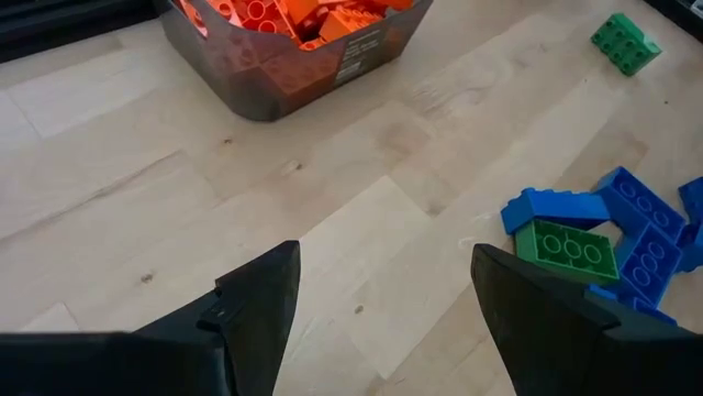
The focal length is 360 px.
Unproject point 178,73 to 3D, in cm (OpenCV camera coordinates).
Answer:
(-13.0, -9.5, 26.1)

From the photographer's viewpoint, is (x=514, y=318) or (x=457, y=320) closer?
(x=514, y=318)

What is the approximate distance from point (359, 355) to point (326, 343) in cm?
2.0

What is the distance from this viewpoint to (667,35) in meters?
0.476

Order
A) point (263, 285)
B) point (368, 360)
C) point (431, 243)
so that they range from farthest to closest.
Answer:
point (431, 243), point (368, 360), point (263, 285)

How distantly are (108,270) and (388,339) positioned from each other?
0.530 feet

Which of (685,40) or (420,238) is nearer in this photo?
(420,238)

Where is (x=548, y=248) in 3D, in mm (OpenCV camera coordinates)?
(137, 32, 249)

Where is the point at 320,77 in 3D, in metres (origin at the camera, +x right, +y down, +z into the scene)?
(-0.024, -0.090, 0.256)

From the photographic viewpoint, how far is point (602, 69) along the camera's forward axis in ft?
1.316

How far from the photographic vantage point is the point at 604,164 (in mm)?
327

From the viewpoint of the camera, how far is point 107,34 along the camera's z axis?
261 millimetres

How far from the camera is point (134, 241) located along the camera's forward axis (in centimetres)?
20.2

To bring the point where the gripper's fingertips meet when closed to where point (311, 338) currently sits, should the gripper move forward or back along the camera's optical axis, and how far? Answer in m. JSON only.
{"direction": "forward", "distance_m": 0.091}

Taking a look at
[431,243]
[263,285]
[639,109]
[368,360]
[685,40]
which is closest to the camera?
[263,285]

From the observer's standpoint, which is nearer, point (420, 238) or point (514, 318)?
point (514, 318)

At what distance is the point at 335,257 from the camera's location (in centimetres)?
22.6

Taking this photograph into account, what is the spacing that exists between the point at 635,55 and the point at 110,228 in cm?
51.4

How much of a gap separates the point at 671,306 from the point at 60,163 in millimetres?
437

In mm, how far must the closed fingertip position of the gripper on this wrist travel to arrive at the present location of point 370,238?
128

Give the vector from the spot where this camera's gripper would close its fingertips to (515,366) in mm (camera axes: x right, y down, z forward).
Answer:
(28, 20, -26)

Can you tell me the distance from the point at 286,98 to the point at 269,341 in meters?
0.200

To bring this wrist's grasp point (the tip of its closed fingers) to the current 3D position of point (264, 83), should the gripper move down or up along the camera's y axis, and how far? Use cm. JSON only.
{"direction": "up", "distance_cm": 9.5}

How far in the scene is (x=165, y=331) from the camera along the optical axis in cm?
5.8

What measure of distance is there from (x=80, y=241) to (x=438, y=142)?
25.1 cm

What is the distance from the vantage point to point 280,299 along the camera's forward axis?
87 mm

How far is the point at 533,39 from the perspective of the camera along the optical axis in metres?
0.397
